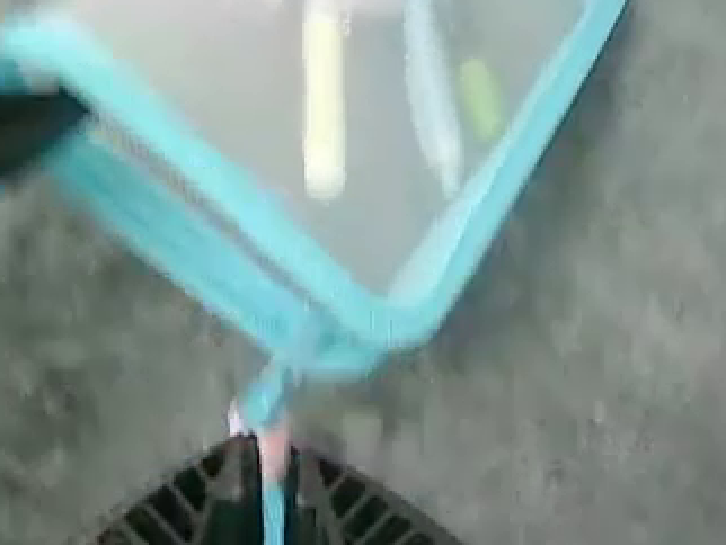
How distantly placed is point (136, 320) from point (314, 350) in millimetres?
87

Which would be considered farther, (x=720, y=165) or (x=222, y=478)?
(x=720, y=165)

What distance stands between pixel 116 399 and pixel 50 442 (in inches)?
0.93

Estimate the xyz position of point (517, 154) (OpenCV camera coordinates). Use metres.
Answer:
(0.049, -0.037, 0.322)

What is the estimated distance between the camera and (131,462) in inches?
12.48

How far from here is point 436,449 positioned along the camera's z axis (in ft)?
1.07

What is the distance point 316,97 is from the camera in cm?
31.2

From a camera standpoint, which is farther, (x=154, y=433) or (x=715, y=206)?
(x=715, y=206)

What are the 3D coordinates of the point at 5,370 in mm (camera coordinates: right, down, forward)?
(-113, 31, 321)

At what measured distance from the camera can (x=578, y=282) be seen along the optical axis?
1.141 feet

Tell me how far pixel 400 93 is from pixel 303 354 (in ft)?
0.34

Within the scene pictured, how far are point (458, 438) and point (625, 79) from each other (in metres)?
0.15

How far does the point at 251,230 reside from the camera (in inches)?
9.68

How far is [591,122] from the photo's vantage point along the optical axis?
0.37 metres

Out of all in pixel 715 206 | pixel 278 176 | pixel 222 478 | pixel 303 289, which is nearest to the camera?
pixel 222 478

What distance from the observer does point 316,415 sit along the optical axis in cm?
32.6

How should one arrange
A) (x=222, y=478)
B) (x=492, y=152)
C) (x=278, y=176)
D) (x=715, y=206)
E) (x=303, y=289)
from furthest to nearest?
(x=715, y=206) > (x=492, y=152) > (x=278, y=176) > (x=303, y=289) > (x=222, y=478)

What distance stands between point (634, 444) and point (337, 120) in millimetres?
144

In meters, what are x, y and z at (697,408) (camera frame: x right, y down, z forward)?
(0.112, 0.046, 0.340)

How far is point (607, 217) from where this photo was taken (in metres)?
0.36

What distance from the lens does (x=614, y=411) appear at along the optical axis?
33.7cm

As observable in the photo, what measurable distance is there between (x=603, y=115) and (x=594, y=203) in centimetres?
3.5

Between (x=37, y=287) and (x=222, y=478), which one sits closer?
(x=222, y=478)
